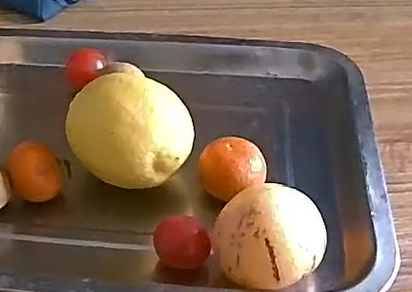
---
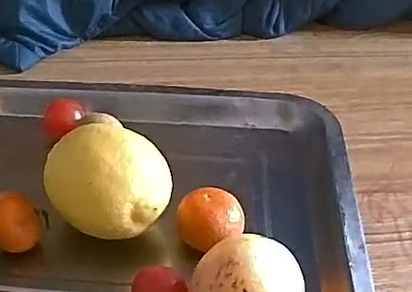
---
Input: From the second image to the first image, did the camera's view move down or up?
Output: down
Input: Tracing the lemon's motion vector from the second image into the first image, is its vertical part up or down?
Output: up
